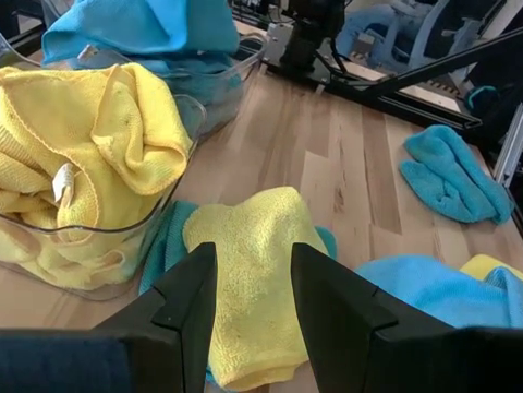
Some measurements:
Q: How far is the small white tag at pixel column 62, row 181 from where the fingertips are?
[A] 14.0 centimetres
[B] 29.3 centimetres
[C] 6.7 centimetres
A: A
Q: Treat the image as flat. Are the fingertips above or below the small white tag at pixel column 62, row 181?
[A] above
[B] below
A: B
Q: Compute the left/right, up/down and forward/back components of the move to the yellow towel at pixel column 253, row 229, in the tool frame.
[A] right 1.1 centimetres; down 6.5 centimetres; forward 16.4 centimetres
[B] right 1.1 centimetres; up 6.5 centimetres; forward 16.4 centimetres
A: A
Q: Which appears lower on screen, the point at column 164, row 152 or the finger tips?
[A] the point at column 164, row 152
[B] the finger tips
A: B
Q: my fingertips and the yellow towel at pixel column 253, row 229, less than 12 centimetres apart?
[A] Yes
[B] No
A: B
